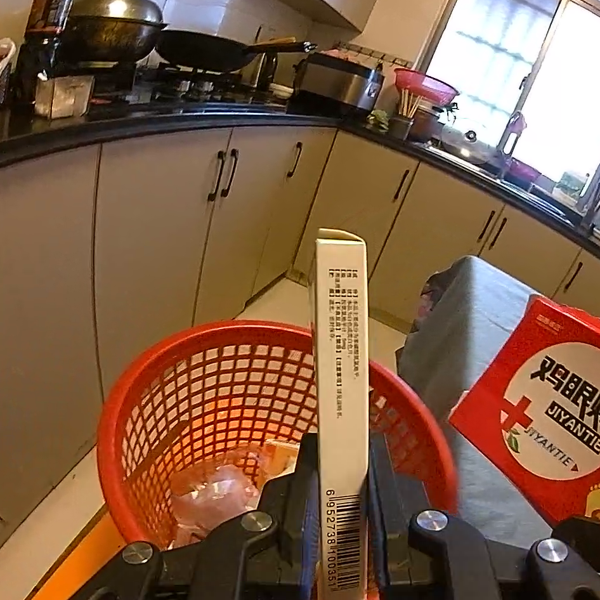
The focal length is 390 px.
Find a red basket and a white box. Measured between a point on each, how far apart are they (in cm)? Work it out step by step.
Red basket: at (195, 391), depth ~ 26.8 cm
White box: at (341, 429), depth ~ 10.0 cm
Difference in the image plane ~ 10.8 cm
Depth difference = 26.8 - 10.0 = 16.8 cm
Distance = sqrt(difference in the image plane**2 + depth difference**2) = sqrt(10.8**2 + 16.8**2) = 20.0 cm
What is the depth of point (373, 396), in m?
0.28
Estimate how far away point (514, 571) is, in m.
0.07
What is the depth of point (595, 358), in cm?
13.5
